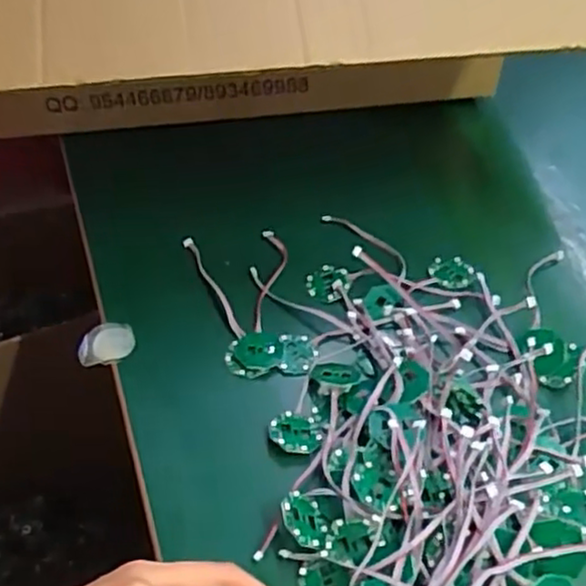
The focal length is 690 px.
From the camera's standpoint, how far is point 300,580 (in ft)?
1.249

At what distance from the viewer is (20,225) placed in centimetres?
113.5

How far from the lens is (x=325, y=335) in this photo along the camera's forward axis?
507 mm

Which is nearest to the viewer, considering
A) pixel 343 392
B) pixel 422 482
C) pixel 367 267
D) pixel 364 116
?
pixel 422 482

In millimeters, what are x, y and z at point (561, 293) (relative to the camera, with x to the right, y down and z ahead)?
(212, 2, 561)

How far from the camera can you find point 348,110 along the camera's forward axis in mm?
718

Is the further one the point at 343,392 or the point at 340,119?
the point at 340,119

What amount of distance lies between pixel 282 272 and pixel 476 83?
28.4 centimetres

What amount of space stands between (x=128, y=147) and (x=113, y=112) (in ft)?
0.153

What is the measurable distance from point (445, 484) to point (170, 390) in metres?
0.203

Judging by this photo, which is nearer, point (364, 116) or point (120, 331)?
point (120, 331)

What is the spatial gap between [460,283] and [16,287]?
87.6cm

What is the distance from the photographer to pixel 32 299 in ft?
3.874

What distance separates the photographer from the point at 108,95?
65.7 cm

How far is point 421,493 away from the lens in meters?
0.407

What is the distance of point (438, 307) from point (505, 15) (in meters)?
0.204

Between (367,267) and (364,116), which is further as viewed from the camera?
(364,116)

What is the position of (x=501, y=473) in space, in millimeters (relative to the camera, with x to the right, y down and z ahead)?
(123, 108, 407)

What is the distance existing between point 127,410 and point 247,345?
0.099 metres

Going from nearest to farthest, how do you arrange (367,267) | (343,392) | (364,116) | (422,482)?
1. (422,482)
2. (343,392)
3. (367,267)
4. (364,116)

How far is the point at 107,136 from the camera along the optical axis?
704 mm

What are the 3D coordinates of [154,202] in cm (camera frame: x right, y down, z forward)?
(-15.4, -9.8, 76.4)

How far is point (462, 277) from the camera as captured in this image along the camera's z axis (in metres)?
0.549
